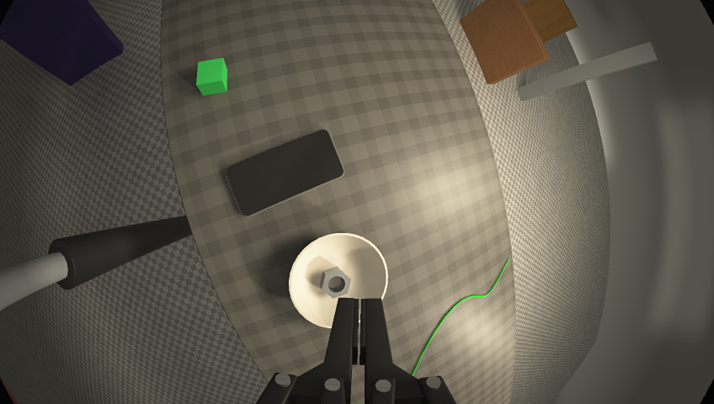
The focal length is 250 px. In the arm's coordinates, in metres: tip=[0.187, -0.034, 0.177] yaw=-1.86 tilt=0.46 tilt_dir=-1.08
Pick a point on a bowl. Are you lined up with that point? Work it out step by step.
Bowl: at (331, 256)
Going straight down, the gripper lands at: (302, 234)
Offset right in the image ≈ 0.041 m
Offset up in the image ≈ -0.033 m
Image right, in the arm's axes = (cos(yaw), sin(yaw)) = (cos(-1.86), sin(-1.86)) = (-0.285, -0.958)
Image up, in the arm's axes = (-sin(yaw), cos(yaw)) = (0.958, -0.285)
Move = offset right × image right + offset up × image up = 0.041 × (-0.285, -0.958) + (-0.033) × (0.958, -0.285) = (-0.043, -0.030) m
Goal = tip + move = (0.187, -0.034) + (-0.043, -0.030) = (0.144, -0.064) m
Length of the move = √((-0.043)² + (-0.030)²) = 0.052 m
Lined up (within 0.02 m)? 0.052 ≥ 0.02, so no
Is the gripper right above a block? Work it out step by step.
Block: at (212, 77)
Going straight down, the gripper lands at: (302, 234)
Offset right in the image ≈ -0.139 m
Offset up in the image ≈ 0.213 m
Image right, in the arm's axes = (cos(yaw), sin(yaw)) = (cos(-1.86), sin(-1.86)) = (-0.285, -0.958)
Image up, in the arm's axes = (-sin(yaw), cos(yaw)) = (0.958, -0.285)
Move = offset right × image right + offset up × image up = -0.139 × (-0.285, -0.958) + 0.213 × (0.958, -0.285) = (0.244, 0.072) m
Goal = tip + move = (0.187, -0.034) + (0.244, 0.072) = (0.431, 0.038) m
Length of the move = √(0.244² + 0.072²) = 0.254 m
Lined up (within 0.02 m)? 0.254 ≥ 0.02, so no
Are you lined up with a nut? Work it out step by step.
Nut: at (340, 287)
Going straight down, the gripper lands at: (302, 234)
Offset right in the image ≈ 0.053 m
Offset up in the image ≈ -0.078 m
Image right, in the arm's axes = (cos(yaw), sin(yaw)) = (cos(-1.86), sin(-1.86)) = (-0.285, -0.958)
Image up, in the arm's axes = (-sin(yaw), cos(yaw)) = (0.958, -0.285)
Move = offset right × image right + offset up × image up = 0.053 × (-0.285, -0.958) + (-0.078) × (0.958, -0.285) = (-0.090, -0.029) m
Goal = tip + move = (0.187, -0.034) + (-0.090, -0.029) = (0.097, -0.063) m
Length of the move = √((-0.090)² + (-0.029)²) = 0.095 m
Lined up (within 0.02 m)? 0.095 ≥ 0.02, so no
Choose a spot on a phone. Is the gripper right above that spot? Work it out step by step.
Phone: at (284, 172)
Going straight down, the gripper lands at: (302, 234)
Offset right in the image ≈ -0.028 m
Offset up in the image ≈ 0.087 m
Image right, in the arm's axes = (cos(yaw), sin(yaw)) = (cos(-1.86), sin(-1.86)) = (-0.285, -0.958)
Image up, in the arm's axes = (-sin(yaw), cos(yaw)) = (0.958, -0.285)
Move = offset right × image right + offset up × image up = -0.028 × (-0.285, -0.958) + 0.087 × (0.958, -0.285) = (0.091, 0.002) m
Goal = tip + move = (0.187, -0.034) + (0.091, 0.002) = (0.278, -0.032) m
Length of the move = √(0.091² + 0.002²) = 0.091 m
Lined up (within 0.02 m)? 0.091 ≥ 0.02, so no
